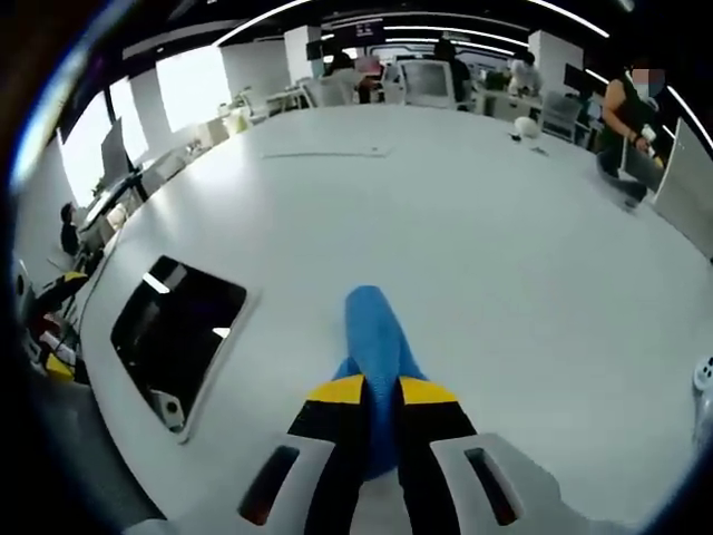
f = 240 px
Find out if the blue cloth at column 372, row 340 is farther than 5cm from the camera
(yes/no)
Yes
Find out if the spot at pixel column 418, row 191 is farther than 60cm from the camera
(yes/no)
No
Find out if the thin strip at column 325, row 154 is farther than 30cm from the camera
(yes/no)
Yes
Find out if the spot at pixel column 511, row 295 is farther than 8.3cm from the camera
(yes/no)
Yes
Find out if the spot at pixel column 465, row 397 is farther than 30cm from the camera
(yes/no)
No
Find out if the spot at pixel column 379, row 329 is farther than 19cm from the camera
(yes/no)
No
